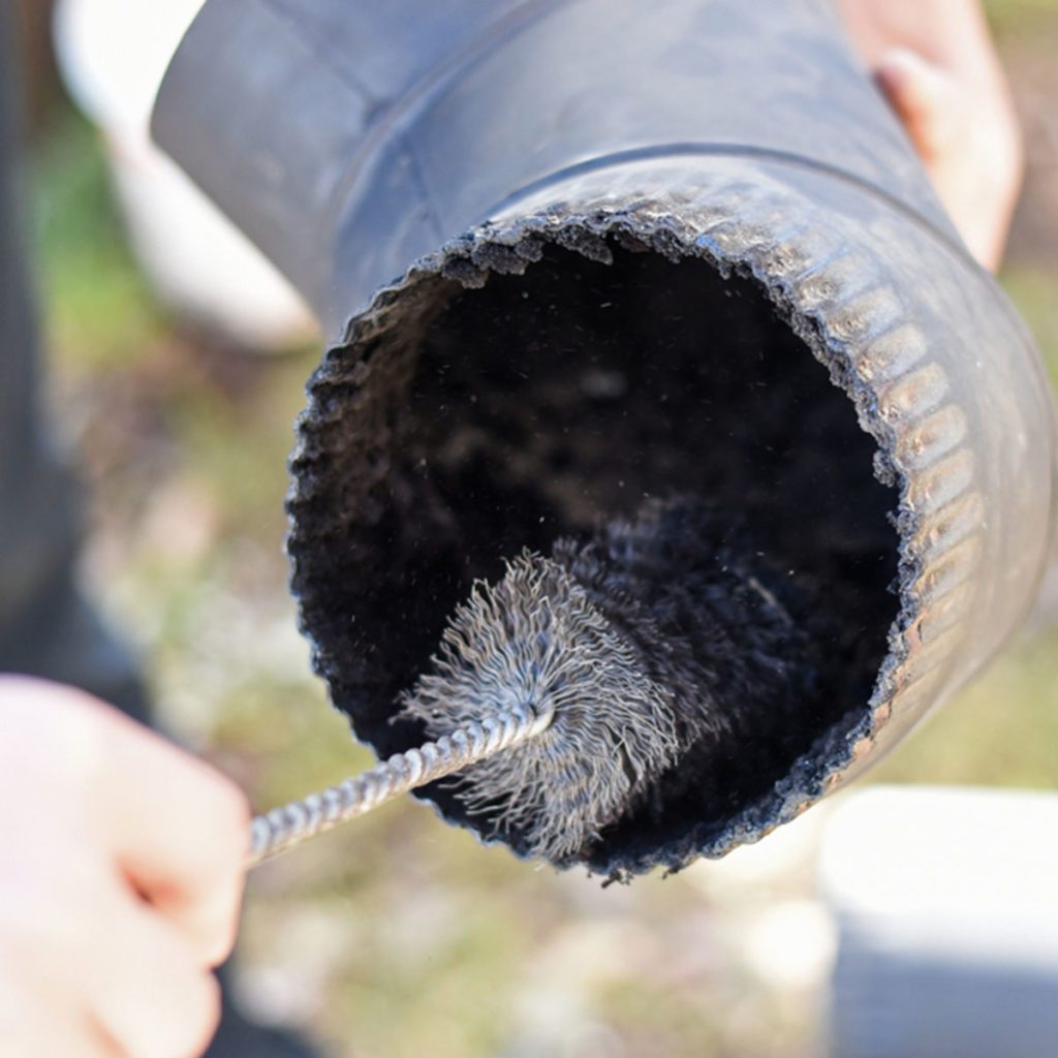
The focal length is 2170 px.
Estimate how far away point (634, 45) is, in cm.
48.6
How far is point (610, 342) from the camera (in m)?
0.507
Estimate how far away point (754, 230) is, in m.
0.411
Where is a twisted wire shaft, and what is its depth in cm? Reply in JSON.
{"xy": [391, 780], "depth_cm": 44.5}
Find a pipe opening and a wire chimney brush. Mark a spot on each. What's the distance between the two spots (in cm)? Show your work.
Pipe opening: at (570, 458), depth ≈ 52.0 cm
Wire chimney brush: at (588, 684), depth ≈ 49.1 cm
Difference in the image plane ≈ 5.2 cm
Depth difference = 52.0 - 49.1 = 2.9 cm
Straight-line distance = sqrt(difference in the image plane^2 + depth difference^2) = sqrt(5.2^2 + 2.9^2) = 6.0 cm
